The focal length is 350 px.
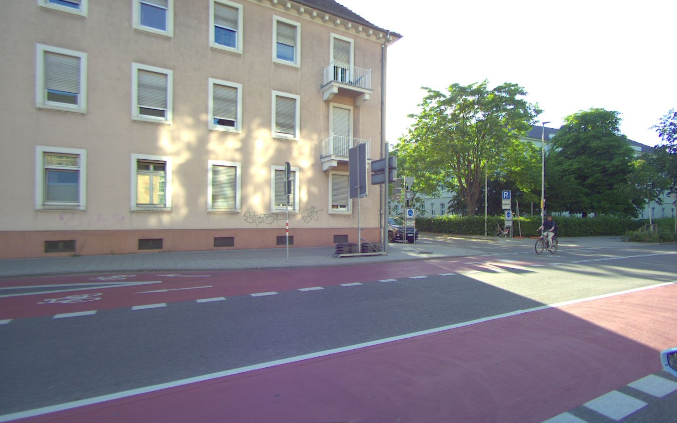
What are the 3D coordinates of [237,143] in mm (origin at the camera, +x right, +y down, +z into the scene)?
(-4617, -2991, 15443)

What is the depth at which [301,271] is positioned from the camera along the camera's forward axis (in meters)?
9.10

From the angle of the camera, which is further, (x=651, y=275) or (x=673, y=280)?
(x=651, y=275)

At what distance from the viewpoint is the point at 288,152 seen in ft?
54.7

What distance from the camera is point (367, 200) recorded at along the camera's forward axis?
18976mm

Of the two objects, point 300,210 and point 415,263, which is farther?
point 300,210

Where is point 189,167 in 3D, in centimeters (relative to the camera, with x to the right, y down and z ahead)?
(-632, -185, 1446)

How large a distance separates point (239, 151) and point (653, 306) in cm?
1435

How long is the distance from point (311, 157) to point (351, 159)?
12.0 ft

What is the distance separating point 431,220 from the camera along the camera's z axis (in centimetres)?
3637

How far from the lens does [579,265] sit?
10.3 m

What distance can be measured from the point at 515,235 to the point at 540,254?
14.0 meters

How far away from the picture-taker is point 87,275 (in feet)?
27.8

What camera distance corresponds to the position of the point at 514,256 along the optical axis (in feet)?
42.8

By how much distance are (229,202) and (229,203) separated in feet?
0.22

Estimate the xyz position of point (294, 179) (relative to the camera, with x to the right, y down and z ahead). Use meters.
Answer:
(-2.24, -1.63, 16.83)

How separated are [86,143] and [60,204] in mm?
2286

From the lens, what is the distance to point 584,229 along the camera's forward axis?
30.4 metres

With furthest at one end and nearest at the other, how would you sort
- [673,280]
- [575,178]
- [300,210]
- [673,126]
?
[575,178] > [673,126] > [300,210] > [673,280]

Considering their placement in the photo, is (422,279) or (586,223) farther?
(586,223)

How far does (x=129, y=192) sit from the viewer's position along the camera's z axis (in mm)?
13418

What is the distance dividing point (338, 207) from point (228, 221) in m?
5.75

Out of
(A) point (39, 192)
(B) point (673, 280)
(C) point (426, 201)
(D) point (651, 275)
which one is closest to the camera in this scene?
(B) point (673, 280)
